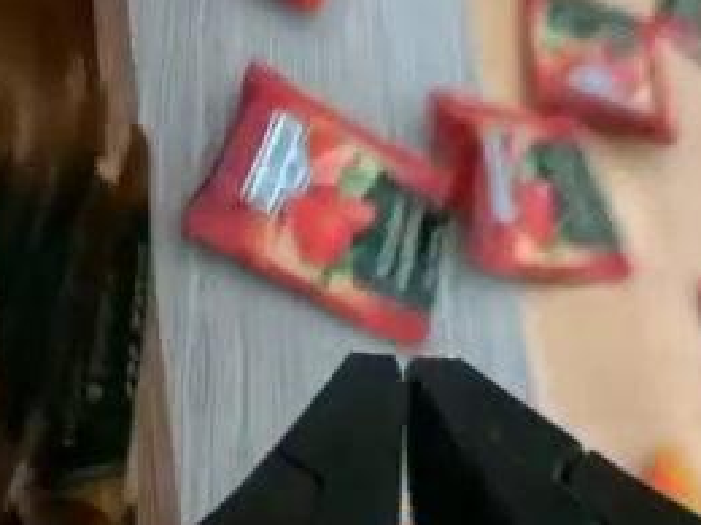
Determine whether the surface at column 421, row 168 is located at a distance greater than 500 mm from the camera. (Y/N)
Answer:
N
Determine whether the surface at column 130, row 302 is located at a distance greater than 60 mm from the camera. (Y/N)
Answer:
Y
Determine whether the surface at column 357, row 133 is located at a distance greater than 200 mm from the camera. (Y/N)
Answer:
Y
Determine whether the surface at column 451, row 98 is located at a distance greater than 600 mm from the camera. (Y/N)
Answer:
N
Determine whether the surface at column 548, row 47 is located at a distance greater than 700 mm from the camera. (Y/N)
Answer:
N
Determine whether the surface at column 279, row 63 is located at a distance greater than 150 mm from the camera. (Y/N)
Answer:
Y
